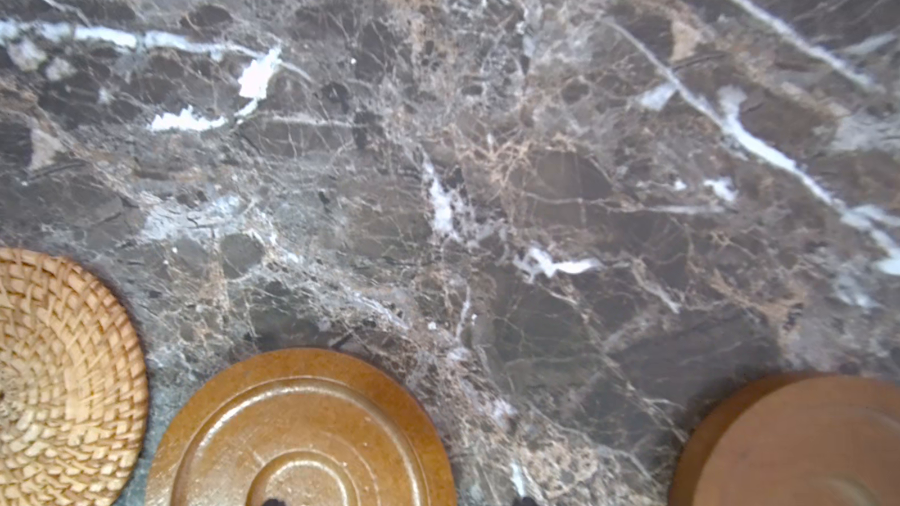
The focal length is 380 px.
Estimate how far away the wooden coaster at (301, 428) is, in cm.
13.3
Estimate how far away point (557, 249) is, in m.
0.145
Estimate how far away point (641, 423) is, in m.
0.144
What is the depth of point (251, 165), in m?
0.146
